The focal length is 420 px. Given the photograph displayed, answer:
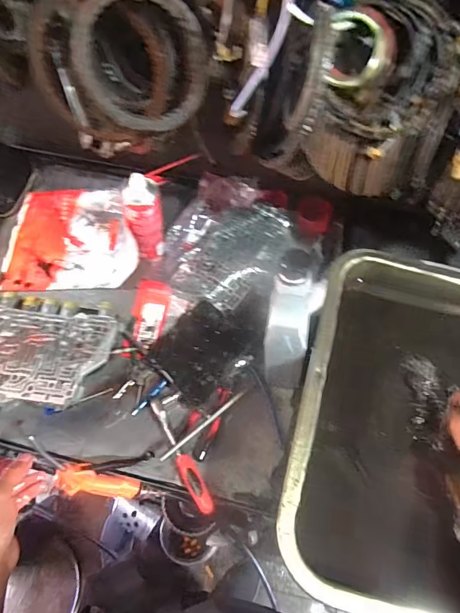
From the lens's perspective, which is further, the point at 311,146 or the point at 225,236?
the point at 225,236

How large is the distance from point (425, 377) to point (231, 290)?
0.35 metres

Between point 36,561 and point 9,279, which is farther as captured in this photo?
point 36,561

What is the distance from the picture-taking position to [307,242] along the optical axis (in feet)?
2.82

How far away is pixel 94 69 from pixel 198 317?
0.40 m

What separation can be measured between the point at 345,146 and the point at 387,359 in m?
0.31

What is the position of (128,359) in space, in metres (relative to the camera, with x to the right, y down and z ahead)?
(-0.177, 0.093, 0.721)

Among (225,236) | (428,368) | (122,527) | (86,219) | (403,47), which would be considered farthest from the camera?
(122,527)

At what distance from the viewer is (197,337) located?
2.395ft

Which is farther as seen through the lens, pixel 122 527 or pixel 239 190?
pixel 122 527

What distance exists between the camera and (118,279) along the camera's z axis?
2.609 ft

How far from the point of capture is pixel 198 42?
0.55 meters

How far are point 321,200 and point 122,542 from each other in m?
1.12

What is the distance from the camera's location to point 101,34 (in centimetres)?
64.6

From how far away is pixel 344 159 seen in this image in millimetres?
517

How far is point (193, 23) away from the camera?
0.54 metres

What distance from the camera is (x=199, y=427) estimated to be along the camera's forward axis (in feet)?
2.08

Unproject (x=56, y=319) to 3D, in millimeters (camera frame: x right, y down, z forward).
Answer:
(-274, 21, 663)

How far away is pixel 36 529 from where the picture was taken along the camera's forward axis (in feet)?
4.11

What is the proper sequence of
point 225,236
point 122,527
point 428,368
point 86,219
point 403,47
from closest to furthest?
1. point 403,47
2. point 428,368
3. point 225,236
4. point 86,219
5. point 122,527

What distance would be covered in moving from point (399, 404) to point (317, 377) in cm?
14.2

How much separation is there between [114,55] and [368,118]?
15.93 inches

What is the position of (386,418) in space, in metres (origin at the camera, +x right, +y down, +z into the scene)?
(0.223, 0.160, 0.582)
